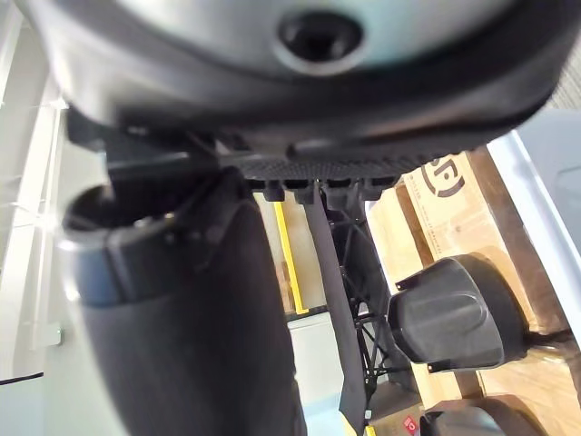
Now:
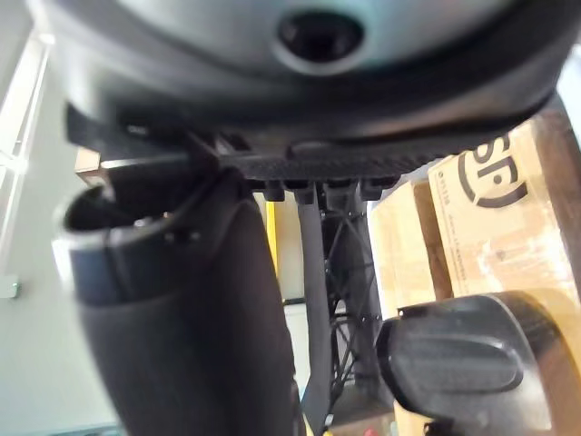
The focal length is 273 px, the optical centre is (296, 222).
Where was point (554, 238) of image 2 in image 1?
[485, 211]
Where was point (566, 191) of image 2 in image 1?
[487, 178]
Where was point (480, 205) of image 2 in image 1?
[440, 196]
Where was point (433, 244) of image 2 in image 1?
[416, 231]
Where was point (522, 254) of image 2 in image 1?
[470, 226]
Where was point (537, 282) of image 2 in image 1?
[482, 242]
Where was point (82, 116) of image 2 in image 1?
on the gripper
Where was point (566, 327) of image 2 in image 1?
[504, 270]
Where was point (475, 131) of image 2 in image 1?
on the gripper
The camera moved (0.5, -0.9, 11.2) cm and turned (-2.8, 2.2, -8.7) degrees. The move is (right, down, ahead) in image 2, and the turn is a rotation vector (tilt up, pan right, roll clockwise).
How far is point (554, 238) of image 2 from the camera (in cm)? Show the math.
In image 1: (485, 211)
Lens distortion: small
With the camera's turn undone = (485, 211) rotated by (2.8, -2.2, 8.7) degrees = (471, 225)
Disparity in x = 471 - 554 = -83 px
Pixels from centre = 471 - 296 = 175 px
Depth = (focal length * move right - pixels from centre * move ahead) / disparity = (273 * 0.5 - 175 * 11.2) / (-83) = (136.5 - 1960) / (-83) = -1823.5 / (-83) = 22.0 cm
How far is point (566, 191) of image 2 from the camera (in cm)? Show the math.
In image 1: (487, 178)
Lens distortion: small
With the camera's turn undone = (487, 178) rotated by (2.8, -2.2, 8.7) degrees = (478, 194)
Disparity in x = 478 - 566 = -88 px
Pixels from centre = 478 - 296 = 182 px
Depth = (focal length * move right - pixels from centre * move ahead) / disparity = (273 * 0.5 - 182 * 11.2) / (-88) = (136.5 - 2038.4) / (-88) = -1901.9 / (-88) = 21.6 cm
